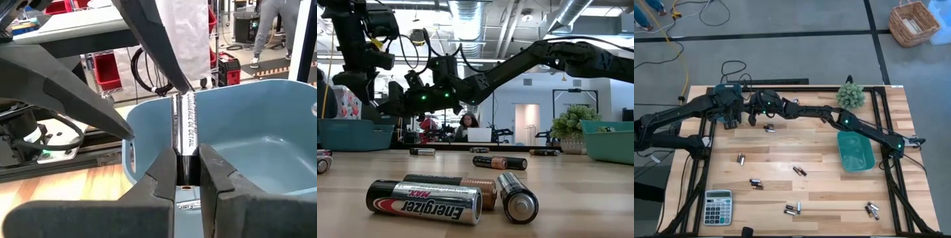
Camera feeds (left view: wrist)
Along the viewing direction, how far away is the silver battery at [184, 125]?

Roughly 11.0 cm

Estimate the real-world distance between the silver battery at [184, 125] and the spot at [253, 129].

Roughly 20.3 cm

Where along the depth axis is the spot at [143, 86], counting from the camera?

Roughly 118.3 cm

